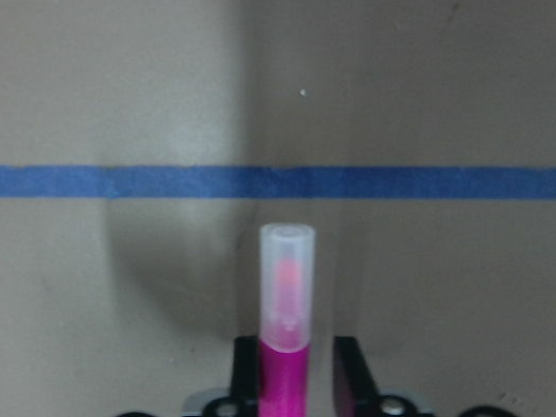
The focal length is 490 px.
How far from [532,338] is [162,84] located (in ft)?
0.47

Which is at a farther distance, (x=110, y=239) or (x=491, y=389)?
(x=491, y=389)

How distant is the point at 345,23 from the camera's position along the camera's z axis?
0.445ft

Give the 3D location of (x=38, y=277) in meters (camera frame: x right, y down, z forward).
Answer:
(-0.076, 0.022, 0.152)

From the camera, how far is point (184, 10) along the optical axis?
13.3cm

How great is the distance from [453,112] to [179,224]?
88 millimetres

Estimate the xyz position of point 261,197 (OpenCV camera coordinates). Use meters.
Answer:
(-0.005, -0.003, 0.148)

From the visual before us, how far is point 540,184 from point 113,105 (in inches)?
5.10

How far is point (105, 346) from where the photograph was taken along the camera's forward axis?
0.16 meters

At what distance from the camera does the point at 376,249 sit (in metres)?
0.15

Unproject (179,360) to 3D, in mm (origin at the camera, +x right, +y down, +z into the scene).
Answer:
(-33, 50, 162)

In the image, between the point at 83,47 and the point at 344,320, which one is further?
the point at 344,320

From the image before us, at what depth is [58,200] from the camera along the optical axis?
145 millimetres

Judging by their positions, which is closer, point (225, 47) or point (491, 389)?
point (225, 47)

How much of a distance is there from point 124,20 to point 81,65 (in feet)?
0.06

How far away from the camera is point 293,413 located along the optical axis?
0.15 meters

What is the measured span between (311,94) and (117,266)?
0.08m

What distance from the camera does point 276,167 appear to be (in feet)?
0.48

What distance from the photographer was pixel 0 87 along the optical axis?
0.447 ft

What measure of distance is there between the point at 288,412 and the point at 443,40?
117 mm

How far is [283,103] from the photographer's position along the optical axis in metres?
0.14
